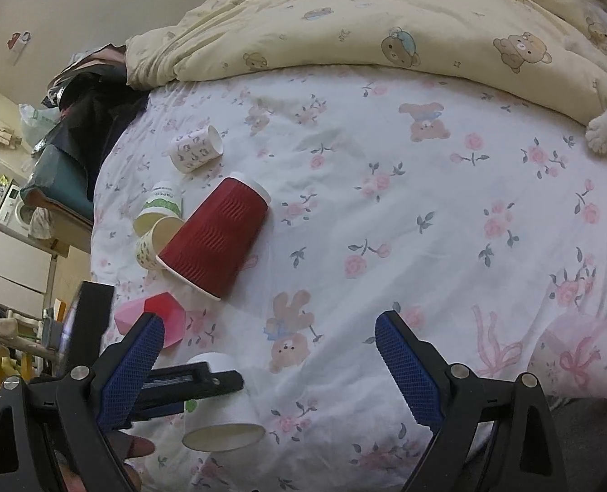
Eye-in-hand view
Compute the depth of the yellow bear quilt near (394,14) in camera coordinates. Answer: 257 millimeters.
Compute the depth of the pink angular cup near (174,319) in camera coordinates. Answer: 309 millimeters.
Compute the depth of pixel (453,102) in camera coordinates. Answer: 255 millimeters.
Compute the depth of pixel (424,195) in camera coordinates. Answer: 244 millimeters.
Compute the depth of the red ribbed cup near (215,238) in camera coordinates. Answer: 270 millimeters.
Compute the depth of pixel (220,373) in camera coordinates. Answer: 198 millimeters.
